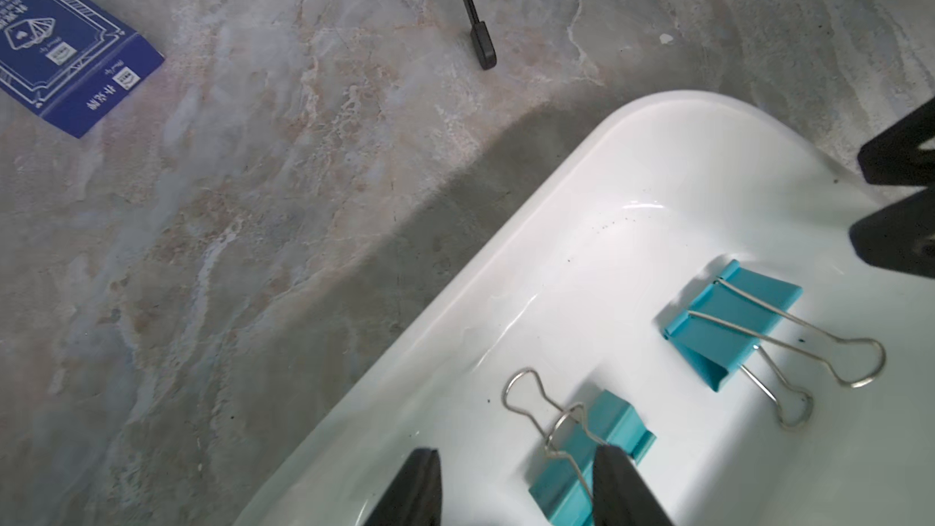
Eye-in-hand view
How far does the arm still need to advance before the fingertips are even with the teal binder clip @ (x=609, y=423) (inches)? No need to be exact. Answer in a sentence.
The forward distance from the fingertips along the gripper's pointing direction to the teal binder clip @ (x=609, y=423) is 2 in.
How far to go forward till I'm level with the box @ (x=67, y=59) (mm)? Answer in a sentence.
Looking down the gripper's axis, the fingertips are behind the box @ (x=67, y=59) by 154 mm.
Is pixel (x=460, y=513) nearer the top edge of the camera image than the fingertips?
No.
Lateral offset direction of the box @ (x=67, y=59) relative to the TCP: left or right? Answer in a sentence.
To grasp the box @ (x=67, y=59), the jaws have to slide left.
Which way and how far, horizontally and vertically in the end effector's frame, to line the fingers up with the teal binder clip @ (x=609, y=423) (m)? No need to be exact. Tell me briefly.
Move the gripper 0.04 m right and 0.04 m down.
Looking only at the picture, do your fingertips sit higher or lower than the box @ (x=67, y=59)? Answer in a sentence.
In the picture, the fingertips appear lower than the box @ (x=67, y=59).
